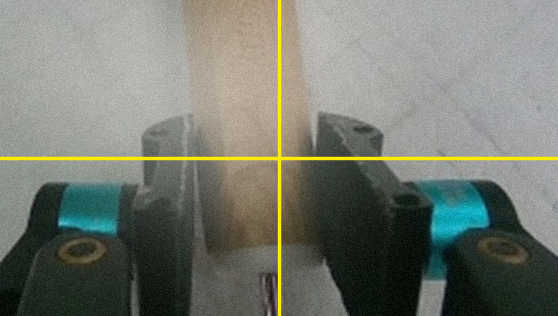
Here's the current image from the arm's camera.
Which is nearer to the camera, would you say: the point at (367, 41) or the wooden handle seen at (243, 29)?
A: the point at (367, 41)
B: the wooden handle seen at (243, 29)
B
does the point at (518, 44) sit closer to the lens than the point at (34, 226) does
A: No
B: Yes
A
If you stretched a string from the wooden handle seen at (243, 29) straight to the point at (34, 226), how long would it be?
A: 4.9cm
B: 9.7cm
A
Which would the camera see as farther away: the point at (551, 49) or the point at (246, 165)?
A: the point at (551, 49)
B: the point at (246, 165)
A
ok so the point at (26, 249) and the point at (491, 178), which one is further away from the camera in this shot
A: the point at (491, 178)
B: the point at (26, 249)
A
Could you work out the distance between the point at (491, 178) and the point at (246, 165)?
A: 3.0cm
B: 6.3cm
B
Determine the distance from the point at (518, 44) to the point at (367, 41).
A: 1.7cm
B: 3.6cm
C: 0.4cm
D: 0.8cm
B
